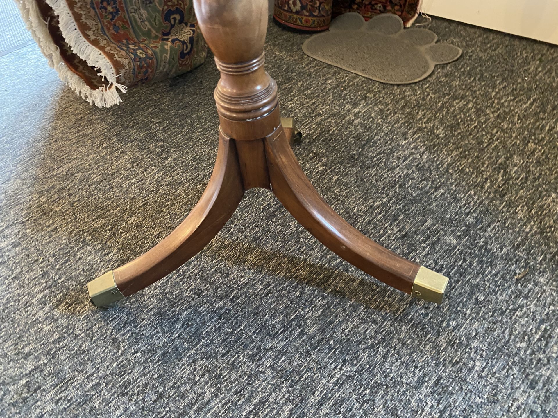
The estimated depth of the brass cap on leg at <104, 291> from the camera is 0.906m.
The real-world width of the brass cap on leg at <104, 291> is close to 0.040m.
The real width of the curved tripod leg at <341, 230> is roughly 0.042m.
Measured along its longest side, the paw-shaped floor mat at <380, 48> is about 0.332m.
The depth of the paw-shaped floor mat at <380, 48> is 1.431m.
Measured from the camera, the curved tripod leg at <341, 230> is 0.890m away.
